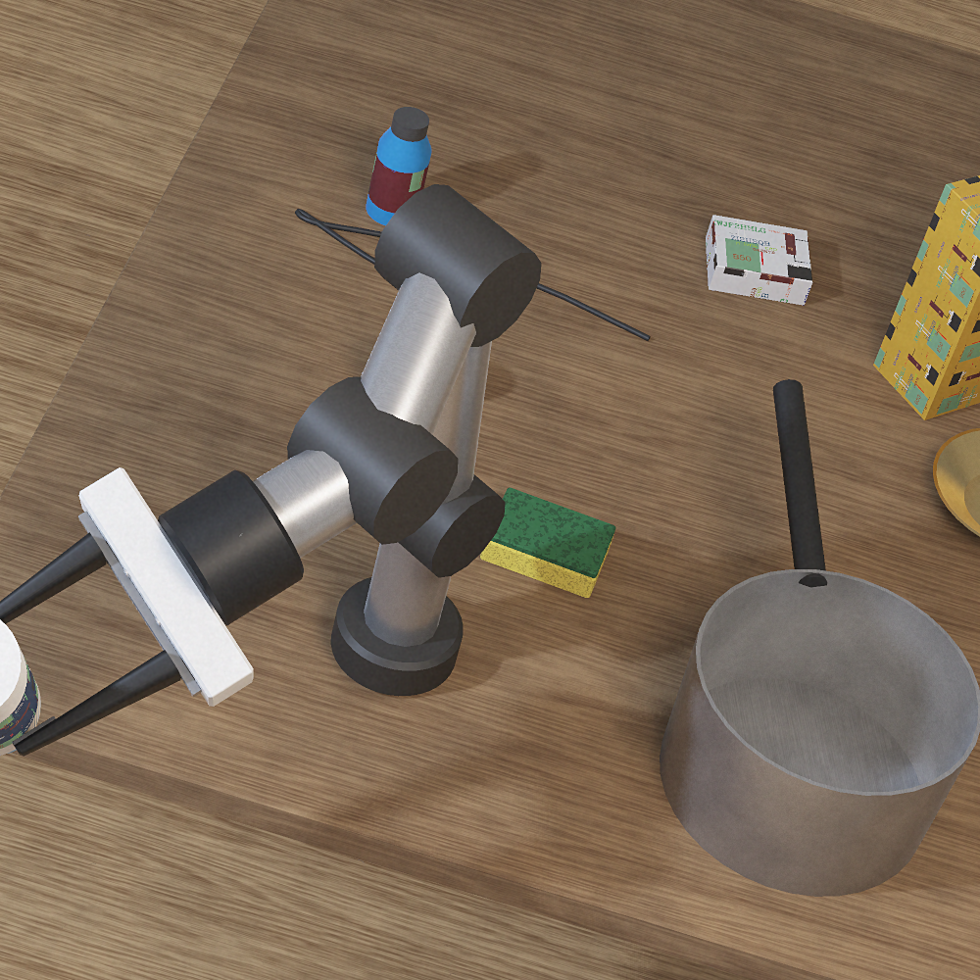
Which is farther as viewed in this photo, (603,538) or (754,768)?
(603,538)

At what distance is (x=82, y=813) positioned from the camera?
279.5cm

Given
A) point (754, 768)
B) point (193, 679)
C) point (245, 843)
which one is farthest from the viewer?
point (245, 843)

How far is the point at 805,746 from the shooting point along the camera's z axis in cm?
184.7

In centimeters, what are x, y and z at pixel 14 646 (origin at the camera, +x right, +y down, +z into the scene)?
(-25.1, 8.2, 136.3)

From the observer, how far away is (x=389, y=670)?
1.789 meters

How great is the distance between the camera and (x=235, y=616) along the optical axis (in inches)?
58.64

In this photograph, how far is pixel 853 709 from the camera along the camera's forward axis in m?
1.882

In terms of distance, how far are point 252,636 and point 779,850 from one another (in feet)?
1.306

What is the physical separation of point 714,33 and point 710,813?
0.986 metres

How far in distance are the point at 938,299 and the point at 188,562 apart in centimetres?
83.4

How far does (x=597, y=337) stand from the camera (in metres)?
2.128

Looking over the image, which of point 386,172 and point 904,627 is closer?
point 904,627

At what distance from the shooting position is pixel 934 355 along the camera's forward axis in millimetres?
2101

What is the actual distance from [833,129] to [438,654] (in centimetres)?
83.2

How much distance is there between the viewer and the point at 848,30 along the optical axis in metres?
2.528

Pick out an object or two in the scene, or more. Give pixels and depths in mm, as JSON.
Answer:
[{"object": "pot", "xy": [815, 713], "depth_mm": 1872}, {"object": "bottle", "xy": [399, 164], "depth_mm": 2132}]

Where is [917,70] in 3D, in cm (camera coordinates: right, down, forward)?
(41.4, -40.6, 250.2)
